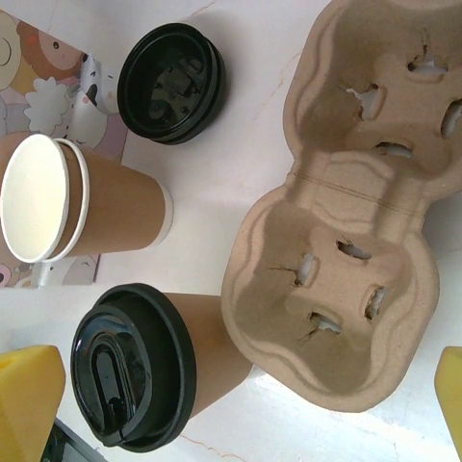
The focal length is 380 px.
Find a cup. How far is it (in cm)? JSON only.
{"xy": [71, 202], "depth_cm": 23.7}
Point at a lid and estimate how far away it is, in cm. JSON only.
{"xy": [134, 371], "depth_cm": 18.6}
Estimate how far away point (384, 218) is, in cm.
17.7
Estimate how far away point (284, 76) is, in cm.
26.9
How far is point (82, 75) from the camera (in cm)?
31.1
